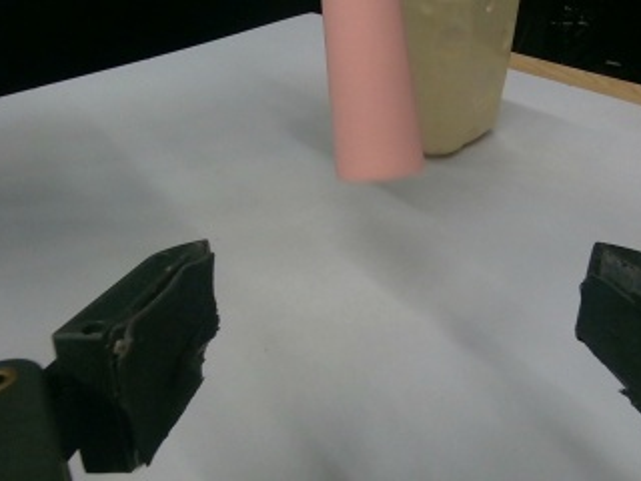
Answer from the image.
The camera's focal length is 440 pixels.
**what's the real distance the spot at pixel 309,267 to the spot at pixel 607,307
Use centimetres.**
17.4 cm

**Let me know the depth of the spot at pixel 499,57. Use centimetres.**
28.6 cm

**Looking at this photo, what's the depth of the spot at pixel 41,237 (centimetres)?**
28.7 cm

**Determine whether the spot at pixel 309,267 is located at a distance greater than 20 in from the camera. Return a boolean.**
false

